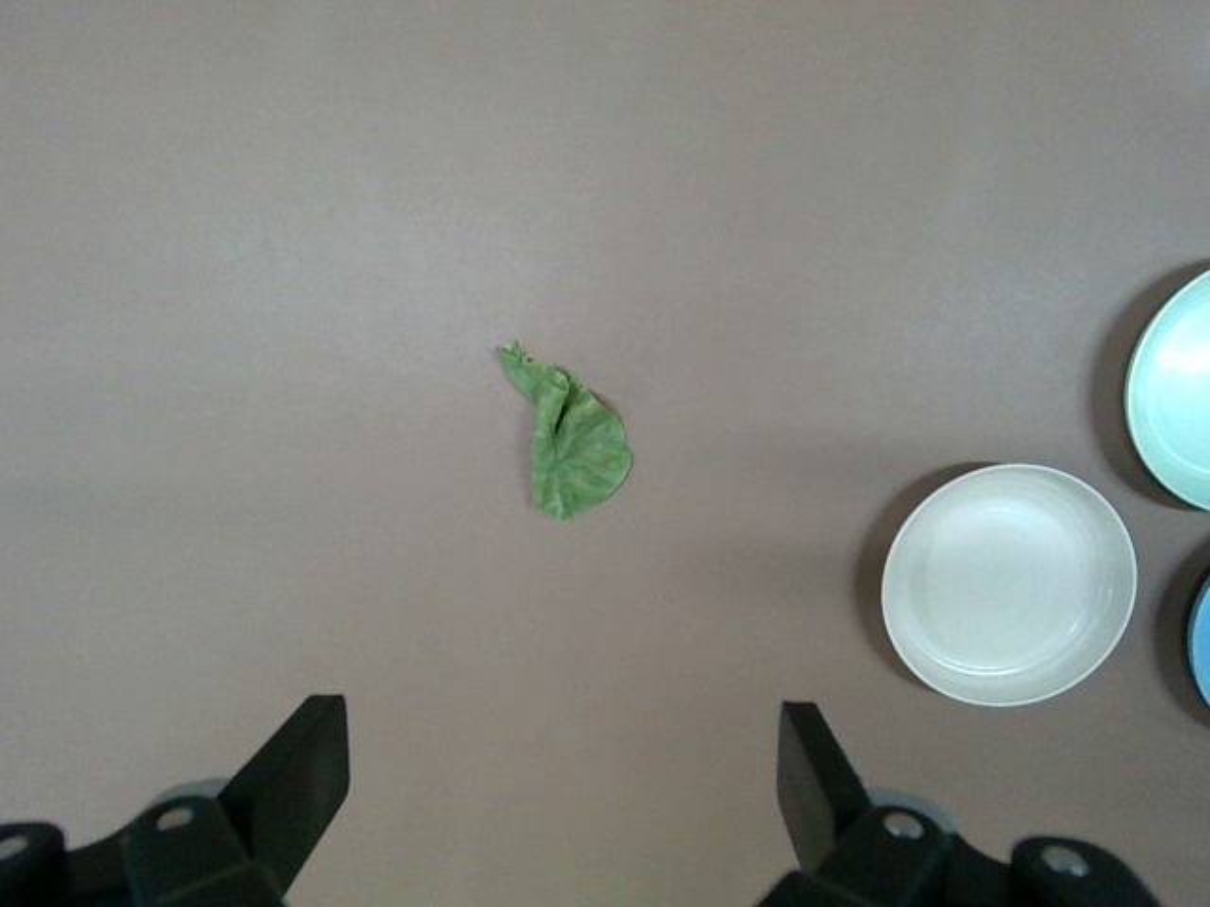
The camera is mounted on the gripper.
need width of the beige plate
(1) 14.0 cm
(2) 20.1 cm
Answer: 2
